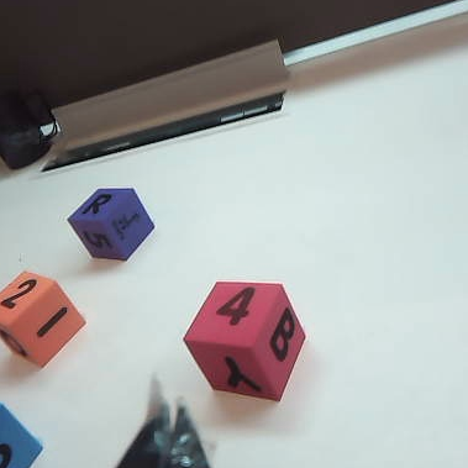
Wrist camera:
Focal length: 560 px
If the robot's other arm moved the orange block at (33,315) into line with this gripper, toward which side of the image would it move it?
right
In screen terms, is the purple block at (110,222) up or down from the orange block at (33,315)?
up
Which side of the image would the orange block at (33,315) move toward on its way to the purple block at (110,222), the left or the right?
right
